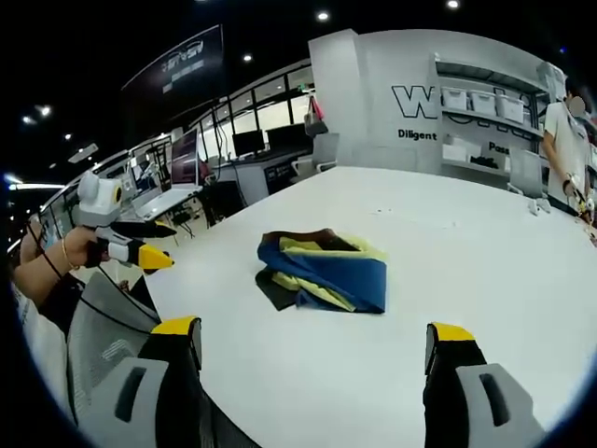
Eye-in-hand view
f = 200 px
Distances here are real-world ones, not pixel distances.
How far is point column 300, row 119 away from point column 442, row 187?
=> roughly 3.39 m
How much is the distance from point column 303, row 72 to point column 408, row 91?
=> roughly 2.06 m
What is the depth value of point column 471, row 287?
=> roughly 0.25 m
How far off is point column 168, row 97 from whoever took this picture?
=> roughly 2.80 m
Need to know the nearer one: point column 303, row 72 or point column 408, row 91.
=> point column 408, row 91
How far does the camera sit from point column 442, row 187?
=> roughly 0.71 m
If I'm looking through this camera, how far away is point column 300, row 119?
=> roughly 3.34 m
